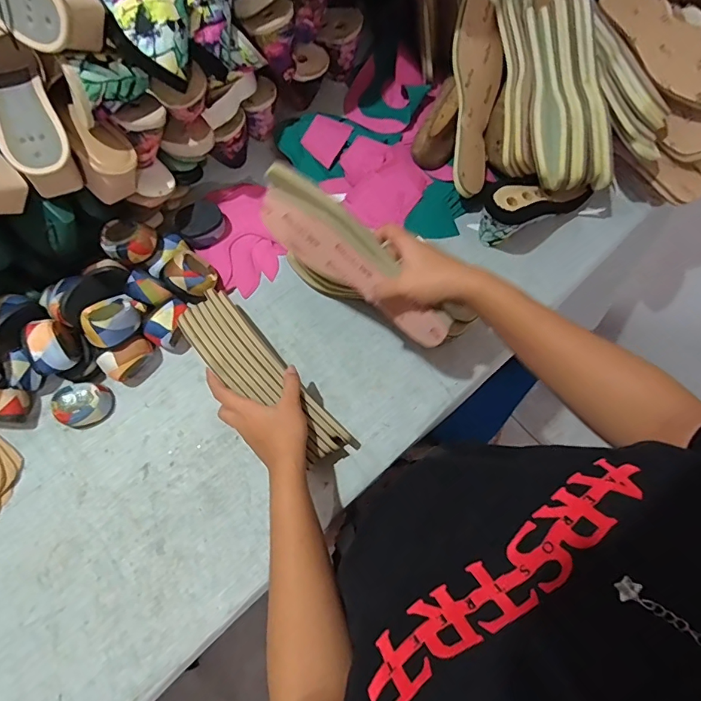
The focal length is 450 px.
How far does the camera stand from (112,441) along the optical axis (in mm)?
560

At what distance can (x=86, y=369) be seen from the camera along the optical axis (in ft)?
1.807

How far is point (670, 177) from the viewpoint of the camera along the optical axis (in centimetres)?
59.8

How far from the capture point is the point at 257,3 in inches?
19.55

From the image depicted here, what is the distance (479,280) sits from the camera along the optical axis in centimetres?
39.8

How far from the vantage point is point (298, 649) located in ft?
1.107

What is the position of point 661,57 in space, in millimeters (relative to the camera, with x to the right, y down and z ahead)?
(380, -359, 551)

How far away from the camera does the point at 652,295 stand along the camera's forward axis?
1.026m

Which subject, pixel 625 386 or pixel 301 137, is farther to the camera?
pixel 301 137

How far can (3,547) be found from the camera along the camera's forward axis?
1.721 feet

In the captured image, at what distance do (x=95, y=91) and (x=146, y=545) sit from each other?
484mm

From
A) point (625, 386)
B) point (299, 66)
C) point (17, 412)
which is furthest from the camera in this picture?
point (299, 66)

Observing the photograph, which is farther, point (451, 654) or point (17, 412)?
point (17, 412)

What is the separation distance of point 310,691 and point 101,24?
1.952 ft

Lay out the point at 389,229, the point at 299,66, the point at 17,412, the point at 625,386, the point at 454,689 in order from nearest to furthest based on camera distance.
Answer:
the point at 454,689
the point at 625,386
the point at 389,229
the point at 17,412
the point at 299,66

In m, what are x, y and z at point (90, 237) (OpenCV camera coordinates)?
(-0.315, -0.137, 0.546)

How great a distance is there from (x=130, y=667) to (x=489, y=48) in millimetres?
854

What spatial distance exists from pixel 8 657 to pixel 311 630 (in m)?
0.396

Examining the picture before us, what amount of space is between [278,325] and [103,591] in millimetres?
372

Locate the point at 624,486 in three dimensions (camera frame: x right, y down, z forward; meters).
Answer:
(0.127, 0.063, 0.209)

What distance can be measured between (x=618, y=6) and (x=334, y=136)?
40.1cm

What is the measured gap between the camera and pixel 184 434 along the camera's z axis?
56.3cm

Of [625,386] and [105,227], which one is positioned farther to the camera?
[105,227]
